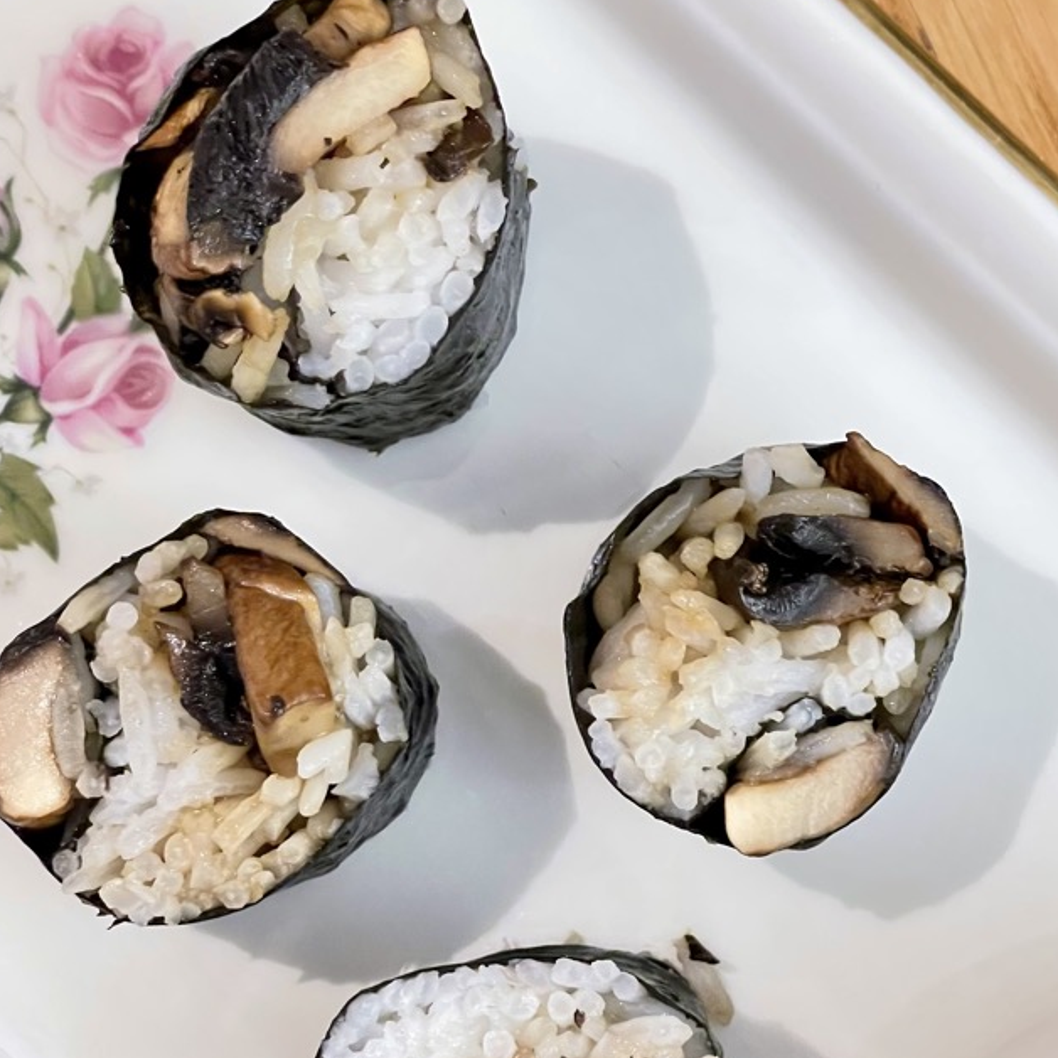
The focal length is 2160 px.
From the mushroom cap slice located at x=246, y=152 to the sushi roll located at x=334, y=214 it is 0.9 centimeters.
Relative to the camera, point x=730, y=267 sits at a depth of 21.9 centimeters.
Looking through the camera, the sushi roll located at x=334, y=214 is about 19.1 centimeters away.
The vector from point x=730, y=267 to point x=777, y=939 has a length of 6.8 centimeters.
The depth of the mushroom cap slice located at x=246, y=152 is 18.9 centimeters.
The camera sees point x=777, y=939 at a depth of 21.7 centimeters.
